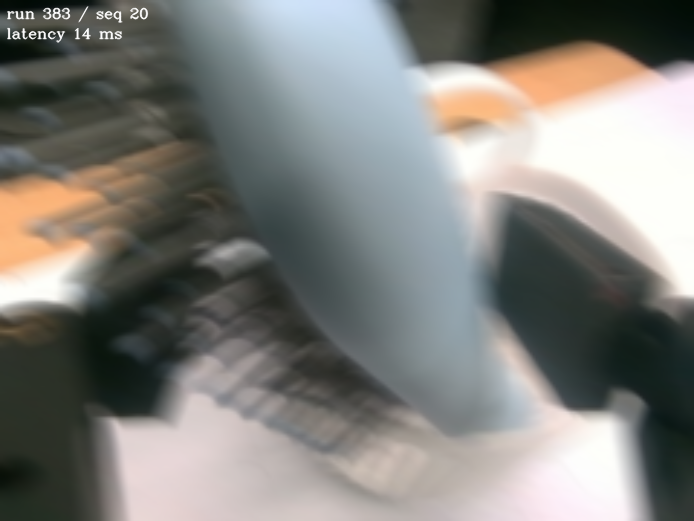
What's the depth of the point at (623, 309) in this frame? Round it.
8 cm
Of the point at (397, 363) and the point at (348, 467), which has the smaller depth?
The point at (397, 363)
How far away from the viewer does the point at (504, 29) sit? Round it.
116 cm
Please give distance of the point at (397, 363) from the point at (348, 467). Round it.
12 cm
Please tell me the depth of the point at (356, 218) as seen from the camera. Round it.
7 cm
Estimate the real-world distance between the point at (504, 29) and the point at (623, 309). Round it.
127 cm
